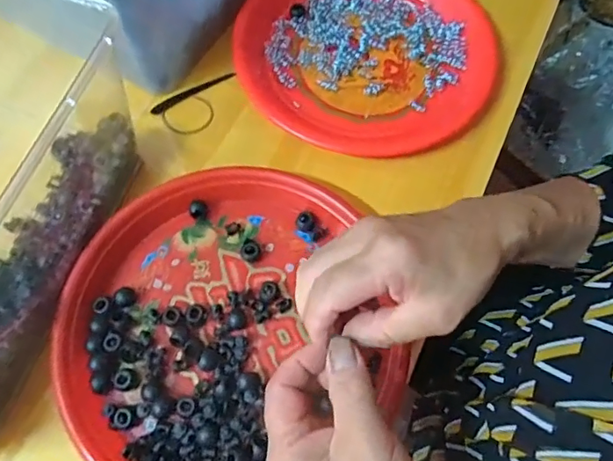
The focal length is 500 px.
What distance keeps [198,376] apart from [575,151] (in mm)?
858

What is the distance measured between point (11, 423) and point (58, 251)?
0.125 metres

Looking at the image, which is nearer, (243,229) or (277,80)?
(243,229)

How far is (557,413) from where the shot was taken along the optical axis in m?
0.235

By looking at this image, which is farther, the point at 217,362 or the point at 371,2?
the point at 371,2

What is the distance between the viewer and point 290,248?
1.299 ft

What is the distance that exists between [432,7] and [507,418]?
0.388 m

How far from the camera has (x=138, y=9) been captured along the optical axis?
0.402 m

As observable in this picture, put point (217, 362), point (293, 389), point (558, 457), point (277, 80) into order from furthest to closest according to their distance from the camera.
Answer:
1. point (277, 80)
2. point (217, 362)
3. point (293, 389)
4. point (558, 457)

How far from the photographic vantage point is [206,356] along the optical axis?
0.354 metres

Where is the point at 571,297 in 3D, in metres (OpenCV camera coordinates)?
(0.141, 0.036, 0.270)

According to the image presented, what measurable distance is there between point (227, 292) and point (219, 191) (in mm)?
80

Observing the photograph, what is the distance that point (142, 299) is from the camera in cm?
37.9

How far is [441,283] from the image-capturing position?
0.254m

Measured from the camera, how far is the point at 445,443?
35.6cm

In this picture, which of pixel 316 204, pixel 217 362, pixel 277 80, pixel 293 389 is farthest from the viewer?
pixel 277 80

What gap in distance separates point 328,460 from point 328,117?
0.290 meters

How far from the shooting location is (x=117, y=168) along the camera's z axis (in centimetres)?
39.2

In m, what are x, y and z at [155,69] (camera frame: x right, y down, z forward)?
(-0.128, -0.137, 0.425)

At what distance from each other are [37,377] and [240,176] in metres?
0.216

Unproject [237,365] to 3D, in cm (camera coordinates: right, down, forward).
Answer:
(-4.8, 9.4, 35.4)

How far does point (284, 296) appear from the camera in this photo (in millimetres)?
375

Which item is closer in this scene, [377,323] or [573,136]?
[377,323]
